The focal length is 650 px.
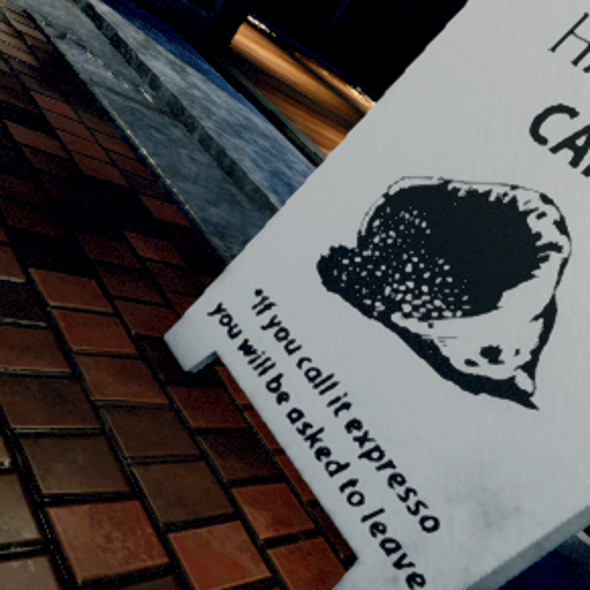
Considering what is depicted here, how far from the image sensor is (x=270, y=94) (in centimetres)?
529

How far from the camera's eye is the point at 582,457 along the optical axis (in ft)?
3.15

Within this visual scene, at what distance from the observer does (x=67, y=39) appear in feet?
9.69

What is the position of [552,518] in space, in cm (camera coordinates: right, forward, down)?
(35, 95, 31)

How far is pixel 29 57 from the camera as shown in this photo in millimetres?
2461

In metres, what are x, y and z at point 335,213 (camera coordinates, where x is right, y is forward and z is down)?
(0.06, 1.26, -0.14)

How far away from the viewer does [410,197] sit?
3.91 ft

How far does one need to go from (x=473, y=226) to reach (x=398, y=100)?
29 cm

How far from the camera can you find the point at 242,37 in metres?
7.57

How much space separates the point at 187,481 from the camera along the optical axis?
3.60 feet

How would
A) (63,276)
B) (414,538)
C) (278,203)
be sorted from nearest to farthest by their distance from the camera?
(414,538)
(63,276)
(278,203)

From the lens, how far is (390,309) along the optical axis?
1150 millimetres

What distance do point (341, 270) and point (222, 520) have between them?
1.61 feet

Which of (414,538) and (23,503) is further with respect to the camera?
(414,538)

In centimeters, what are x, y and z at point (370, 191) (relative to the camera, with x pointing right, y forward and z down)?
(12, 124, -18)

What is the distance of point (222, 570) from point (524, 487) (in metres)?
0.46

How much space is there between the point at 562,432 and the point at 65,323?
0.87m

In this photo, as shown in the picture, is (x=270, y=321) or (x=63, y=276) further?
(x=63, y=276)

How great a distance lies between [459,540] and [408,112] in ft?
2.39

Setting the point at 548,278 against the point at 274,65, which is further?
the point at 274,65

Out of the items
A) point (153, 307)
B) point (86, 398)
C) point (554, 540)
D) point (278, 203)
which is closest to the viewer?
point (86, 398)

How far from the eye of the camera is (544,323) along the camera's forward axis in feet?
3.39

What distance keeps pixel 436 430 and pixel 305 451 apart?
23cm
